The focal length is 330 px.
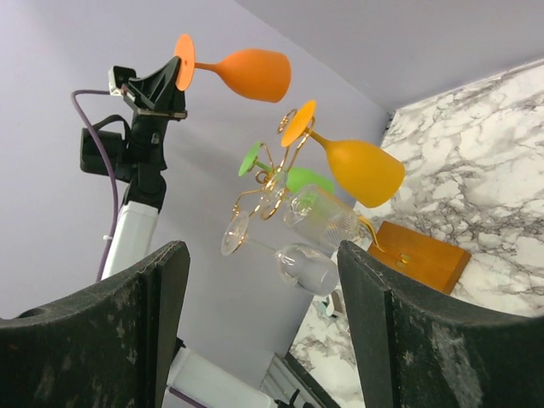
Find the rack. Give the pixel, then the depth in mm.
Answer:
(274,181), 424 mm

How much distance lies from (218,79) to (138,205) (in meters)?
0.409

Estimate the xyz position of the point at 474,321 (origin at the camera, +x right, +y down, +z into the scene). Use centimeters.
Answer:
(3.6, 2.1, 5.9)

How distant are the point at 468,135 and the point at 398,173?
0.950 ft

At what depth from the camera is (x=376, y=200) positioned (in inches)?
18.92

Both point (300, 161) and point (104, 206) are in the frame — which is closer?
point (104, 206)

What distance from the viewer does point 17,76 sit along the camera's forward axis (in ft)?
2.103

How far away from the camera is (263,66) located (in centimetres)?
51.2

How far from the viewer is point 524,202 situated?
1.622 feet

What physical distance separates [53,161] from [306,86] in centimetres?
61.2

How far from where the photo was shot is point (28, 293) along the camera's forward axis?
2.157 ft

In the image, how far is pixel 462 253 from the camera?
20.54 inches

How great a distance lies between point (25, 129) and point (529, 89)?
94.5cm

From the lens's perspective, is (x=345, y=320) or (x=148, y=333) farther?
(x=345, y=320)

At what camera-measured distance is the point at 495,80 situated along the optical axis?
0.658 metres

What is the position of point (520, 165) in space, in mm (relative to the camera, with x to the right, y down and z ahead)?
(395, -66, 528)

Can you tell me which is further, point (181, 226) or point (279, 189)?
point (181, 226)

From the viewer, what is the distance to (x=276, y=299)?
2.813 ft
